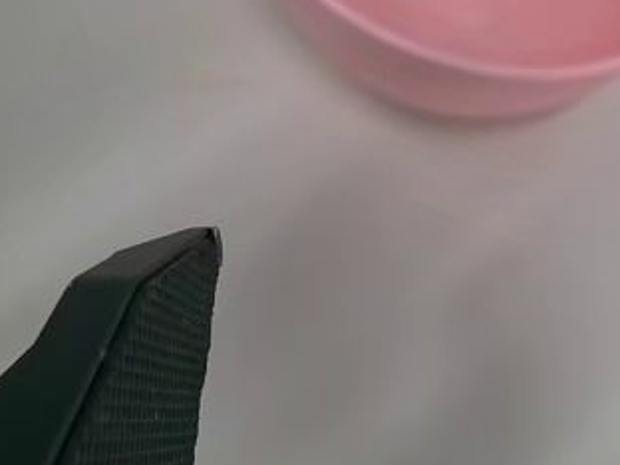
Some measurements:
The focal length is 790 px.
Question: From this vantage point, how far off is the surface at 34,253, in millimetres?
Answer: 202 millimetres

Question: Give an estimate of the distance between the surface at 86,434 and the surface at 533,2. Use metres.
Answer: 0.224 metres

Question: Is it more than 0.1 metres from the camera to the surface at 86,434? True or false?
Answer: false

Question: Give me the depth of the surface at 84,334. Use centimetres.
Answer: 7.3 centimetres

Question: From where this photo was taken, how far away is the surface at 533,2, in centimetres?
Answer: 24.8 centimetres

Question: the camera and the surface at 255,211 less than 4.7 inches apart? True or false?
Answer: false

